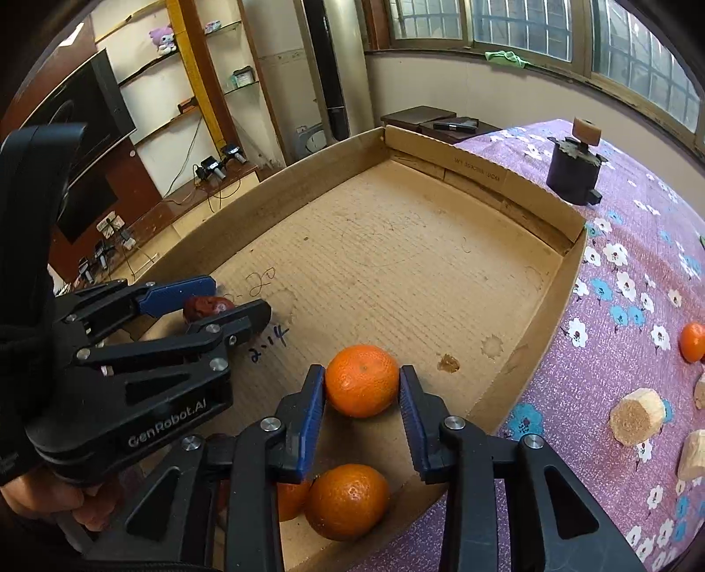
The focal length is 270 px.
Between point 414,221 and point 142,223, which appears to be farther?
point 142,223

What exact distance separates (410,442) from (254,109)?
1.972 metres

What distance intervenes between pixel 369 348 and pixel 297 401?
1.56 inches

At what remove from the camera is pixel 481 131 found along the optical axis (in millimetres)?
979

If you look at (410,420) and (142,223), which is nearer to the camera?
(410,420)

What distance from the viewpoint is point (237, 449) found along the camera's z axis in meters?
0.062

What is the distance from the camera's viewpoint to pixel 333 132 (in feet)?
5.083

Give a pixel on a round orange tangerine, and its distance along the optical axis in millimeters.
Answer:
(362, 381), 103 millimeters

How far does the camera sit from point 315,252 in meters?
0.183

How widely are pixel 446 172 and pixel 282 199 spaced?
142 mm

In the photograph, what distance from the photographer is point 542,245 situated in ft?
0.566

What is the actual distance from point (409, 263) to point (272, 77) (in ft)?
6.508

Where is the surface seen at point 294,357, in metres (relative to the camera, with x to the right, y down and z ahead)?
(-0.035, 0.029, 0.142)

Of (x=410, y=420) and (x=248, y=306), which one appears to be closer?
(x=410, y=420)

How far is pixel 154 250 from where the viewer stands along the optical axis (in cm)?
119.8

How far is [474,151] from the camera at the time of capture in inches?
10.36

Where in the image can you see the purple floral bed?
[626, 308]

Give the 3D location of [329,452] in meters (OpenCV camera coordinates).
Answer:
(-0.014, 0.071, 0.114)

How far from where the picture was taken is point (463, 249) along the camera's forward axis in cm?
17.4
